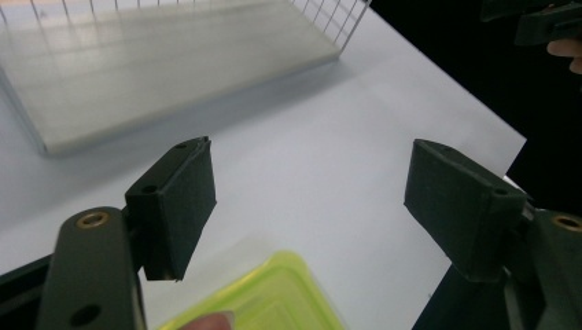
The bare white board at column 157, row 62 or the spot at pixel column 67, row 84, which one's closer? -> The spot at pixel column 67, row 84
Please report the distance between the lens and the spot at pixel column 3, row 147. (in mm) No need to be exact. Say it as you would aloud. -> Two hundred thirty-two millimetres
Compare the spot at pixel column 459, row 138 with the spot at pixel column 497, row 195: which one is closer to the camera? -> The spot at pixel column 497, row 195
What is the depth value of the spot at pixel column 445, row 272 in mm? No need to be exact. Say it as you would aloud. -> Three hundred fifteen millimetres
Tell me if the spot at pixel column 519, row 28 is farther away than the spot at pixel column 121, row 227. True or false? -> True
How far apart, point to point, are the spot at pixel column 519, row 28 and the bare white board at column 157, row 62 in mm? No need to be exact. Say it as you would aloud. -> Three hundred thirty-seven millimetres
